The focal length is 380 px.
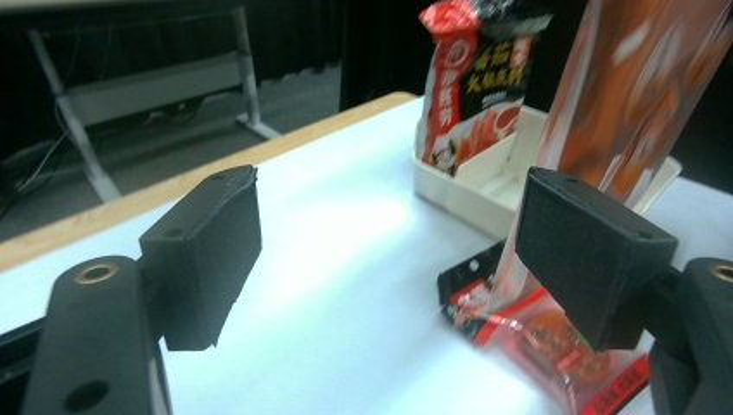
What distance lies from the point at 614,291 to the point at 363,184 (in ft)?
1.332

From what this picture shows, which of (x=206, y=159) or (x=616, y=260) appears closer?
(x=616, y=260)

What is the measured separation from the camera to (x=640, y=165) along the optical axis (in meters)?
0.179

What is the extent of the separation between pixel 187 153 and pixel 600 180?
1.873m

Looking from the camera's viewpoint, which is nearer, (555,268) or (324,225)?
(555,268)

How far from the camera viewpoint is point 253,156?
21.11 inches

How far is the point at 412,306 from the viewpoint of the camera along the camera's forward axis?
0.327 metres

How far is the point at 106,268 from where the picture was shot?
0.223 ft

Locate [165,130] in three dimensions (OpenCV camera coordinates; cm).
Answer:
(-103.3, -39.4, 192.9)

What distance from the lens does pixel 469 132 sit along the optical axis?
0.420 metres

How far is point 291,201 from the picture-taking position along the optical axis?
43.8 cm

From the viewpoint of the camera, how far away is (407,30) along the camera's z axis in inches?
56.21

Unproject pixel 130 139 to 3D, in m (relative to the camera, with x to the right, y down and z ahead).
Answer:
(-1.162, -0.335, 1.847)

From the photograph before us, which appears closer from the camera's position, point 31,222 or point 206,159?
point 31,222

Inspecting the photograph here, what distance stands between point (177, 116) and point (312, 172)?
1898mm

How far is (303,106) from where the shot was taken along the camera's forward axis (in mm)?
2224

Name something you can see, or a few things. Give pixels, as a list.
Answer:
- tray [483,185]

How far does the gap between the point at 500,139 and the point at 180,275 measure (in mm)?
438
